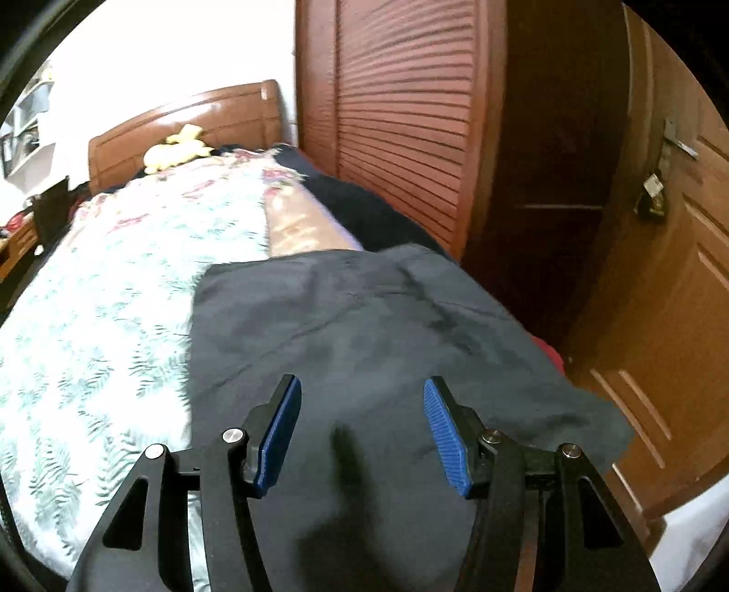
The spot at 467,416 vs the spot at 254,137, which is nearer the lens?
The spot at 467,416
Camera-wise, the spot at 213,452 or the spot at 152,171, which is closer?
The spot at 213,452
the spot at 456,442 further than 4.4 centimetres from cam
Yes
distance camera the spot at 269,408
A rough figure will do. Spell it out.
Nine centimetres
